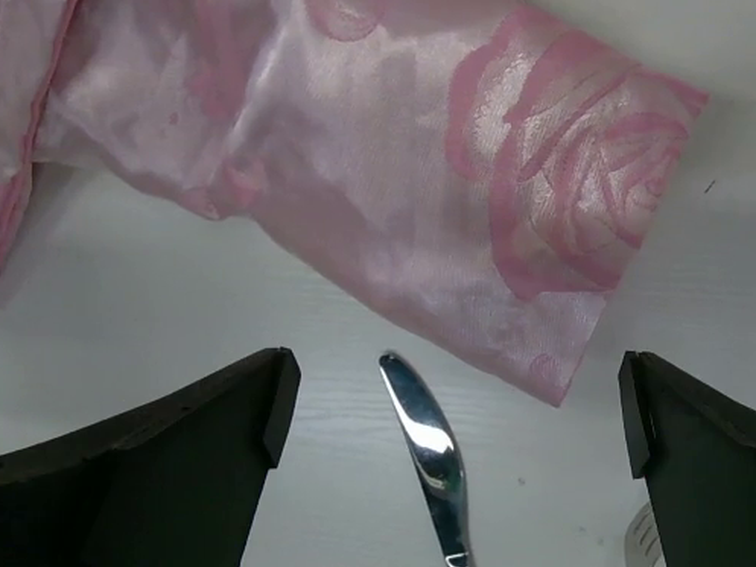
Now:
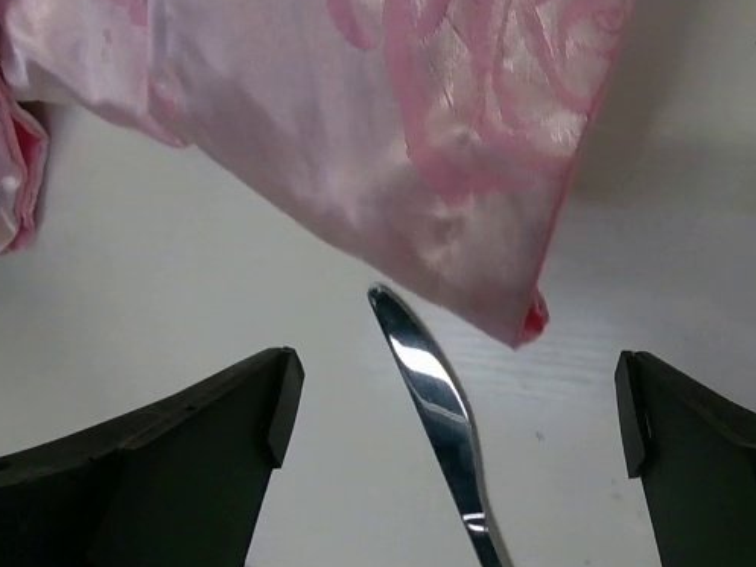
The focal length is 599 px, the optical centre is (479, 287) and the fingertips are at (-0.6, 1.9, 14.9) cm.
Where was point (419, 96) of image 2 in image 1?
[510, 219]
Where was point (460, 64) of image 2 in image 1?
[545, 201]
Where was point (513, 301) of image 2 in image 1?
[562, 372]
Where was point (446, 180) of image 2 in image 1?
[521, 282]
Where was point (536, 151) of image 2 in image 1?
[597, 267]
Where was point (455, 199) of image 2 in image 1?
[526, 297]
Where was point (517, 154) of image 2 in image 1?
[583, 268]
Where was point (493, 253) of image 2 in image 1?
[548, 338]
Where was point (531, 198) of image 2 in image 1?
[587, 299]
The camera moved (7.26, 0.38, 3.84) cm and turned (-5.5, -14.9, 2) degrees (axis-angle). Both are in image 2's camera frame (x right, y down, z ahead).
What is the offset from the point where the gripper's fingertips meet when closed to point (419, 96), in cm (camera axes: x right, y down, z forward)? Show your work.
Match in image 1: (510, 219)
Lens distortion: small
With the camera's turn undone = (510, 219) rotated by (5.5, 14.9, -2) degrees = (670, 151)
Shift in x = 670 - 419 = 251 px
Pixels from centre = 670 - 479 = 191 px
Depth = (focal length * move right - pixels from centre * move ahead) / shift = (599 * 7.26 - 191 * 3.84) / 251 = (4348.74 - 733.44) / 251 = 3615.3 / 251 = 14.4 cm
Right of the camera = (x - centre x) * depth / focal length = (419 - 479) * 14.4 / 599 = -1.4 cm
Down from the camera = (y - centre y) * depth / focal length = (96 - 287) * 14.4 / 599 = -4.6 cm
From the fingertips = (right, down, depth) - fingertips = (-1.4, -4.6, 14.4) - (-0.6, 1.9, 14.9) = (-0.8, -6.5, -0.5) cm
Would closing now pinch that exact spot? no
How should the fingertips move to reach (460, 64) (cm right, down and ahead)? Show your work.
Match in image 1: (545, 201)
Lens distortion: small
With the camera's turn undone = (545, 201) rotated by (5.5, 14.9, -2) degrees = (710, 128)
Shift in x = 710 - 460 = 250 px
Pixels from centre = 710 - 479 = 231 px
Depth = (focal length * move right - pixels from centre * move ahead) / shift = (599 * 7.26 - 231 * 3.84) / 250 = (4348.74 - 887.04) / 250 = 3461.7 / 250 = 13.8 cm
Right of the camera = (x - centre x) * depth / focal length = (460 - 479) * 13.8 / 599 = -0.4 cm
Down from the camera = (y - centre y) * depth / focal length = (64 - 287) * 13.8 / 599 = -5.1 cm
From the fingertips = (right, down, depth) - fingertips = (-0.4, -5.1, 13.8) - (-0.6, 1.9, 14.9) = (0.2, -7.0, -1.1) cm
Would closing now pinch that exact spot? no
